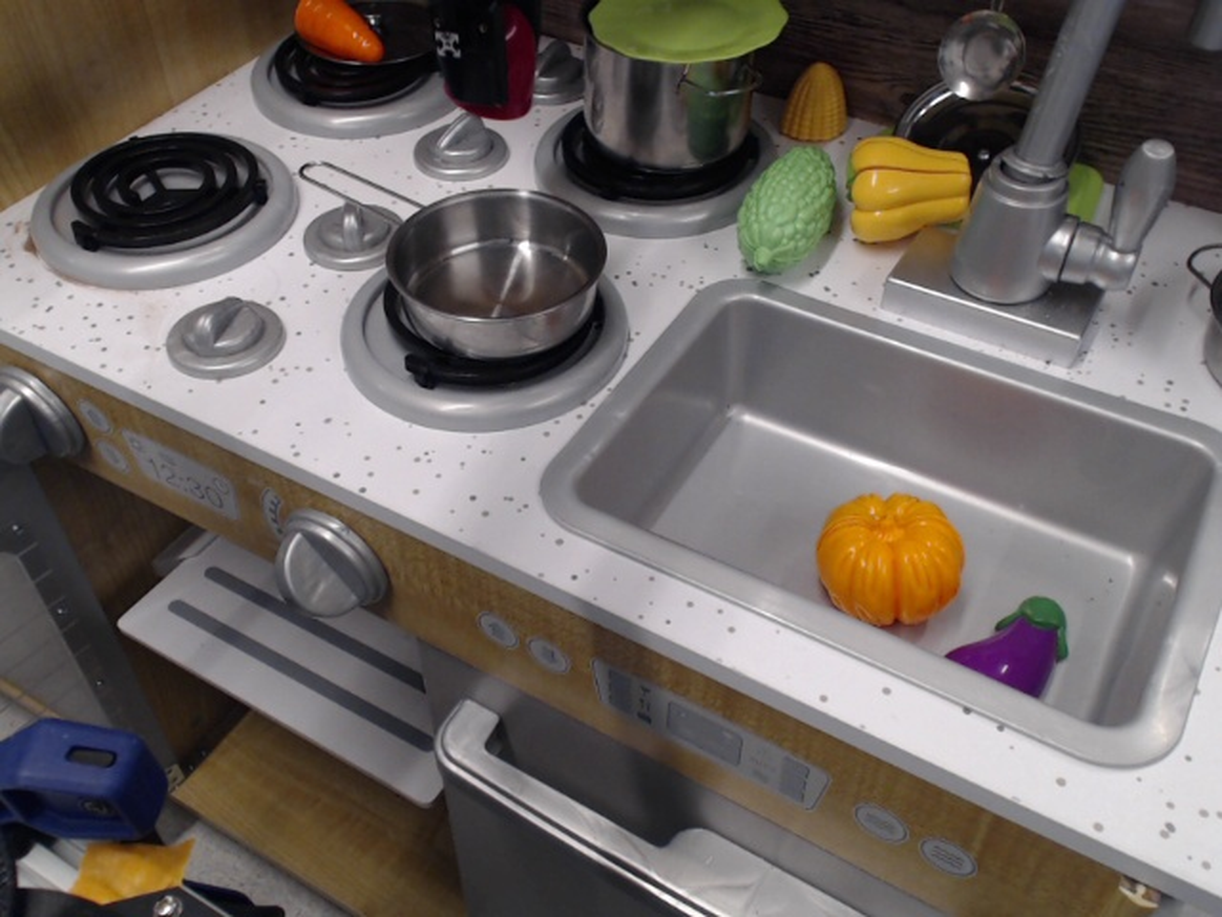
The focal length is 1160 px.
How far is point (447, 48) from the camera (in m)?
0.472
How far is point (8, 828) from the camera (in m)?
0.197
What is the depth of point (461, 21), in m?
0.477
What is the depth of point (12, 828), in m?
0.197
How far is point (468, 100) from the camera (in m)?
0.514
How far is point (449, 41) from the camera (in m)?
0.470
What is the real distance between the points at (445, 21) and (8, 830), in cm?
36.1
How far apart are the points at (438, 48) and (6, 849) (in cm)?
37.9
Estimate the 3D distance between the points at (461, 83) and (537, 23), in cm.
5.9
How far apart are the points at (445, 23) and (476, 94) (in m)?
0.047
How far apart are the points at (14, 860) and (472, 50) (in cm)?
37.7
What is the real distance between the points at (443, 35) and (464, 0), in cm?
1.8
